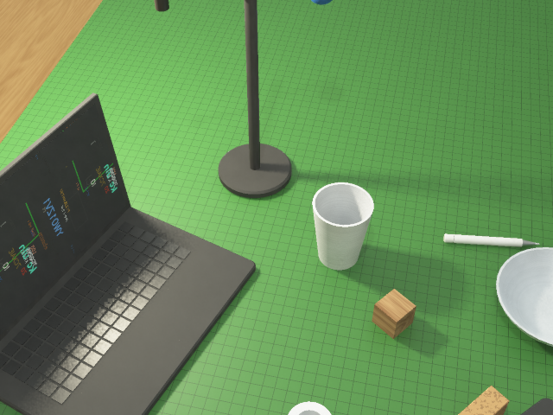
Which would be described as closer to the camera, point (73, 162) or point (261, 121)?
point (73, 162)

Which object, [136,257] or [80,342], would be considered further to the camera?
[136,257]

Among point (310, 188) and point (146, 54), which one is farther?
point (146, 54)

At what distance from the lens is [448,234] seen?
104.6 centimetres

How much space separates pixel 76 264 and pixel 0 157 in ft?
0.898

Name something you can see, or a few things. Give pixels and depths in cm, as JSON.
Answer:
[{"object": "block", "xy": [393, 313], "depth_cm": 92.5}, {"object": "laptop", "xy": [97, 281], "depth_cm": 98.8}]

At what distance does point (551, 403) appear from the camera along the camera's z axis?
873 millimetres

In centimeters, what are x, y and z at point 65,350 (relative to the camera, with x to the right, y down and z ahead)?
(-25.6, 17.3, 91.5)

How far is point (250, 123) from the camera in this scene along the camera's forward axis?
1067 millimetres

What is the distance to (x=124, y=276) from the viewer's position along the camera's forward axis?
0.994m

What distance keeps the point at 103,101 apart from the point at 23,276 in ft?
1.404

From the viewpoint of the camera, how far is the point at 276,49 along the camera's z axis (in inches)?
53.88

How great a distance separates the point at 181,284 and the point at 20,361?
8.54 inches

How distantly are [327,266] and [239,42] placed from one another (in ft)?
1.782

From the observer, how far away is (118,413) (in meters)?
0.859

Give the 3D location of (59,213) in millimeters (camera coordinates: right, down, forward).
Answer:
(-273, 7, 950)

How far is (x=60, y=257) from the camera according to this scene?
97.9 centimetres

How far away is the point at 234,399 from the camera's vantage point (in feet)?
2.901
